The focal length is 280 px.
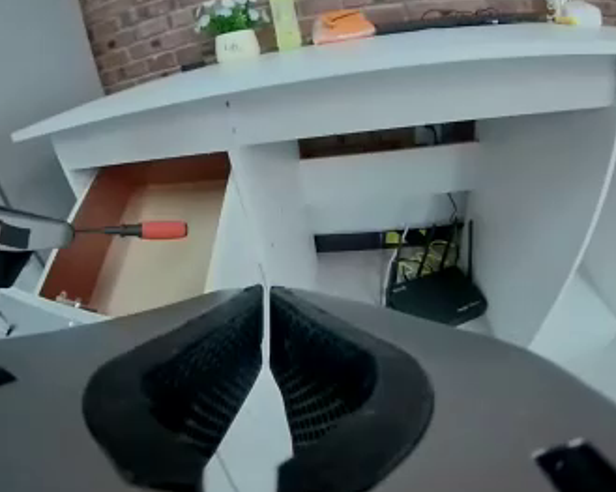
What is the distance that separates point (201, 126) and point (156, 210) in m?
0.248

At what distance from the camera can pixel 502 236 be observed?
65.2 centimetres

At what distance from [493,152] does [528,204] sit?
173mm

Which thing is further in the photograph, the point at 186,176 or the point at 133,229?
the point at 186,176

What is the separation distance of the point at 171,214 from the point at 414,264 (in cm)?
75.5

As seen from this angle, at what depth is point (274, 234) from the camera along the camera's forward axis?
0.481 m

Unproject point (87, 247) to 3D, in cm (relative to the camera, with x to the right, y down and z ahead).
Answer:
(-36.9, 2.6, 40.9)

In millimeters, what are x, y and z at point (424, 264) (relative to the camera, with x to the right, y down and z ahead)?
(371, 71, 922)

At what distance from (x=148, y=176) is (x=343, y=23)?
0.591m

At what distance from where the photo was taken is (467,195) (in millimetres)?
834

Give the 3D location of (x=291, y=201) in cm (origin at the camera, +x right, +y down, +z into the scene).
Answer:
(-3.8, -10.2, 65.2)

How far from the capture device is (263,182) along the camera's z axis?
42.2cm

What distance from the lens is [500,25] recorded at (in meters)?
0.497

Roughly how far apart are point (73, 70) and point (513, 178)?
123.0cm

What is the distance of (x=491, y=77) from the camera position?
0.807 ft

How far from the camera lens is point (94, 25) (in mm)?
609

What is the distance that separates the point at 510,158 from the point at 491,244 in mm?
247

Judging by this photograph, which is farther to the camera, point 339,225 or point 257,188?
point 339,225

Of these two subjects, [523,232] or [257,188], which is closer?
[257,188]

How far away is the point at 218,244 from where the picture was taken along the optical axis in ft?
1.046

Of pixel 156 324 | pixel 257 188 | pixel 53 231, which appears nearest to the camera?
pixel 156 324

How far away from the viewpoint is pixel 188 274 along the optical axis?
0.419 meters

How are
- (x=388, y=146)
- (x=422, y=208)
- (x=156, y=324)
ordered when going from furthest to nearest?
(x=422, y=208) → (x=388, y=146) → (x=156, y=324)
